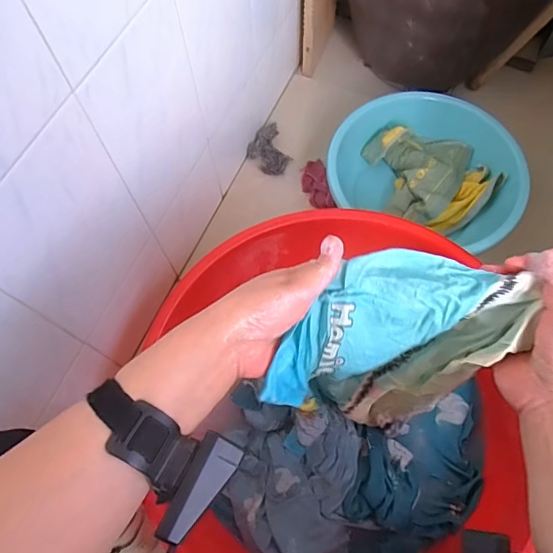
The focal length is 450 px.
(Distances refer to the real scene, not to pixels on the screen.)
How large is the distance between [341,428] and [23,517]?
53.8 cm

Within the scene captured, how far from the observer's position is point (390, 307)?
34.8 cm

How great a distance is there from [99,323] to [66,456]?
44.4cm

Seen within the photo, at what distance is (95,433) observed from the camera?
264 mm

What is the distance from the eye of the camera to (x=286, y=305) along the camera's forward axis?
325mm

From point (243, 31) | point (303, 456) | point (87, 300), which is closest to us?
point (87, 300)

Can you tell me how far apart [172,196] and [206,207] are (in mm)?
152

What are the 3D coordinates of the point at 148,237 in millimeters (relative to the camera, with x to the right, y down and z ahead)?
(-203, -62, 717)

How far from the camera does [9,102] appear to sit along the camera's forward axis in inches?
15.08

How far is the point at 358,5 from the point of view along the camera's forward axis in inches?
34.35

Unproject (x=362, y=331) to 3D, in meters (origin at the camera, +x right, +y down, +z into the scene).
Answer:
(0.068, 0.043, 0.357)

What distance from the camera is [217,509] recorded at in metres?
0.680

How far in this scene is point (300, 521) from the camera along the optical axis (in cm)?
64.8

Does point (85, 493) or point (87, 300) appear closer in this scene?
point (85, 493)

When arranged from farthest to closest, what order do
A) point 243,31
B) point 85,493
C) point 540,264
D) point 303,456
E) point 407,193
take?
point 407,193 → point 243,31 → point 303,456 → point 540,264 → point 85,493

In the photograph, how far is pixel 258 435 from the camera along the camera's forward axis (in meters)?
0.717

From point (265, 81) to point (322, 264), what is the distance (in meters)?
0.708

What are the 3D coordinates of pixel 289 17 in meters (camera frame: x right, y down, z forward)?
(0.027, -0.529, 0.923)

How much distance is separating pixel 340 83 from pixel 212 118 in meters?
0.433

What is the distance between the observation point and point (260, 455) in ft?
2.302

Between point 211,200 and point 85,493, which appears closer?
point 85,493

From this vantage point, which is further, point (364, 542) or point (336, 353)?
point (364, 542)

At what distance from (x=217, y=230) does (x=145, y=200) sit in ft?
0.909
